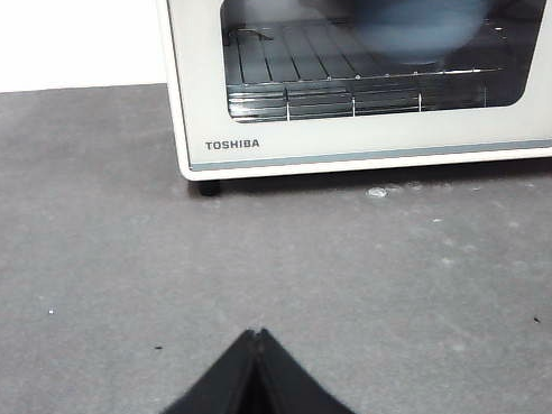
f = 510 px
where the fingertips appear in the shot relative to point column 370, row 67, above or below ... below
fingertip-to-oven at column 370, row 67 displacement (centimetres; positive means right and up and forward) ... (8.2, 6.0, 28.5)
